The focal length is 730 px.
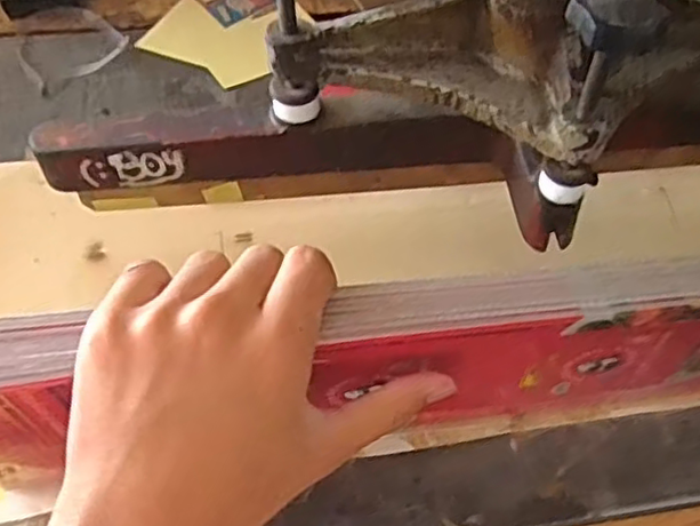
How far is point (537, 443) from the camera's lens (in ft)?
1.175

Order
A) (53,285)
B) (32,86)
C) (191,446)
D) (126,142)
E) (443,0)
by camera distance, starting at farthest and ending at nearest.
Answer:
(32,86), (53,285), (126,142), (443,0), (191,446)

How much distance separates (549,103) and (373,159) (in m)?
0.103

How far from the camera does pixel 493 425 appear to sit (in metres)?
0.365

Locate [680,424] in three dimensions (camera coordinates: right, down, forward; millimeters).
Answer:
(174, 85, 364)

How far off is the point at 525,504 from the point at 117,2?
47.5 cm

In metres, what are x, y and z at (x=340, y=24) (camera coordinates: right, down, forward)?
(-0.002, -0.107, 0.334)

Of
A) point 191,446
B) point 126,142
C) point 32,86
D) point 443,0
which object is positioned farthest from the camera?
point 32,86

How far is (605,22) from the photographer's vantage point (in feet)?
0.825

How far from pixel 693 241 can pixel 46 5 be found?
48.2 centimetres

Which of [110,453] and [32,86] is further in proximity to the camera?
[32,86]

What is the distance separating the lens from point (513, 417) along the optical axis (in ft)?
1.200

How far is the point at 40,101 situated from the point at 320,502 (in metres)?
0.343

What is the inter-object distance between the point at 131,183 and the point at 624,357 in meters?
0.258

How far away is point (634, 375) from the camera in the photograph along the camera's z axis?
33.7 centimetres

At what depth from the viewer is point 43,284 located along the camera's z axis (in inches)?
16.79

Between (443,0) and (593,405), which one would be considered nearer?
(443,0)

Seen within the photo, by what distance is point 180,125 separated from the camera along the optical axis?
0.377 meters

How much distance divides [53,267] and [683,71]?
0.353 meters

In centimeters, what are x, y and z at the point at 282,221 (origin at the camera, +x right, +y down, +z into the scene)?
(-3.8, -2.4, 44.2)

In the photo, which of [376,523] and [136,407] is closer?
[136,407]

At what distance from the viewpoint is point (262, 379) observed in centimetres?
24.7

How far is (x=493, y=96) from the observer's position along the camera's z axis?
322mm
